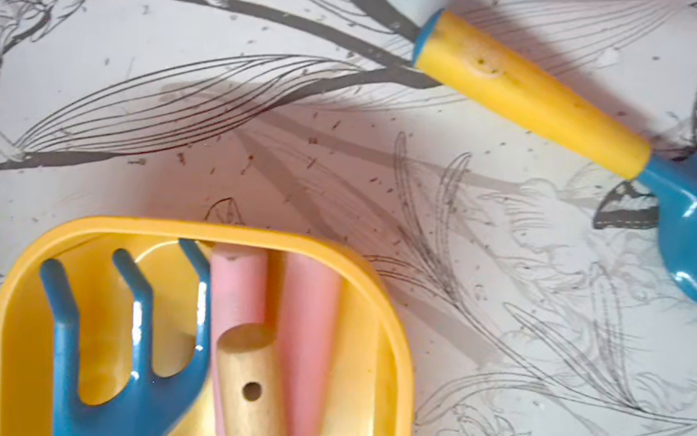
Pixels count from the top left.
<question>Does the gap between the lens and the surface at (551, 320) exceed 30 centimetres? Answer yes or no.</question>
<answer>No.</answer>
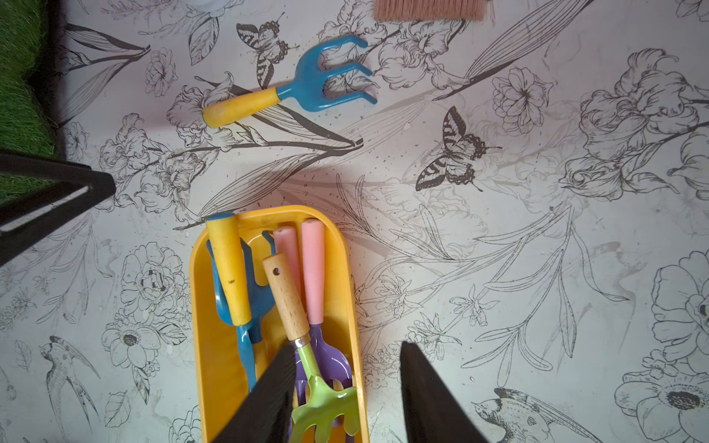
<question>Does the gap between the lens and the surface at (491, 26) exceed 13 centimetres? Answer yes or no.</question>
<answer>Yes.</answer>
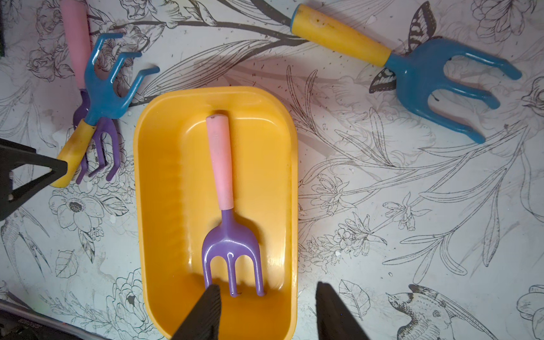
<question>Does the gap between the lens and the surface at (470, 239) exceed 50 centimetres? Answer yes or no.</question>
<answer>No.</answer>
